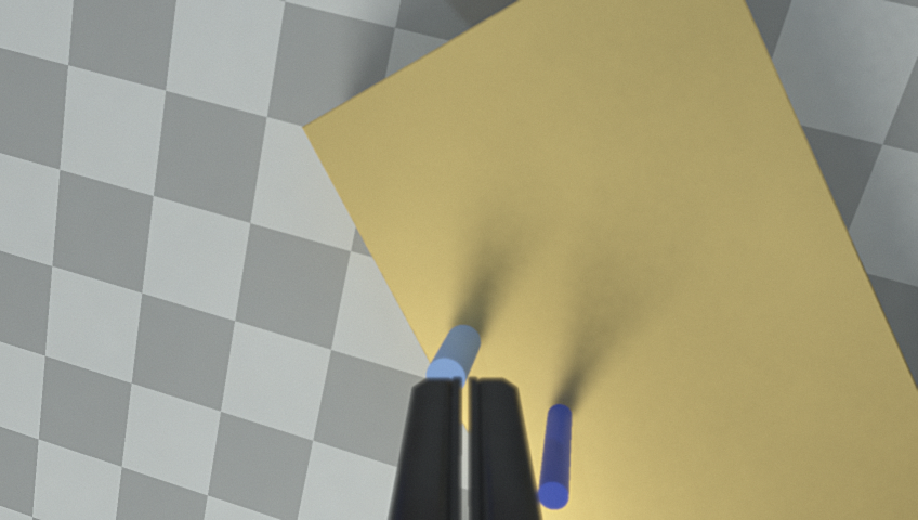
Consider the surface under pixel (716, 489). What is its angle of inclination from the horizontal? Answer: 0°
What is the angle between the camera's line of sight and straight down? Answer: 17°
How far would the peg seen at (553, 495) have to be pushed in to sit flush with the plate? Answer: 4 centimetres
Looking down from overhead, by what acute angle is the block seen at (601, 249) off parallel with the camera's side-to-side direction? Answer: 62°
